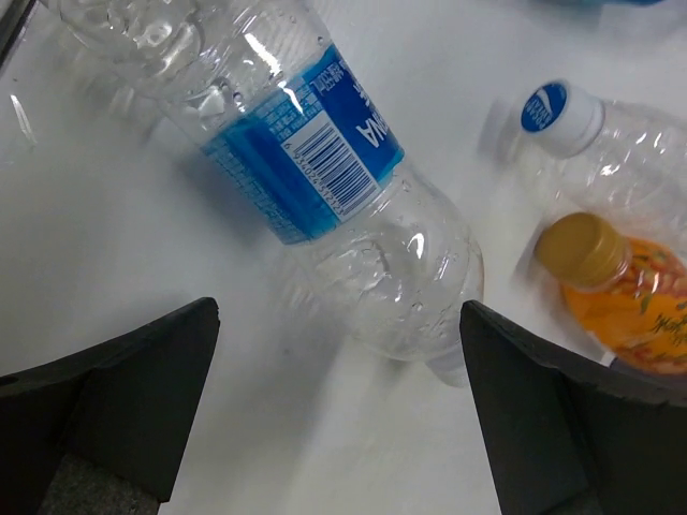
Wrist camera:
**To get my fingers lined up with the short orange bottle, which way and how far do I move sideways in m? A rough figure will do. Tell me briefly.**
Something like 0.15 meters to the right.

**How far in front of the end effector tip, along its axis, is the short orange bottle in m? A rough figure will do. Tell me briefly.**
0.05 meters more.

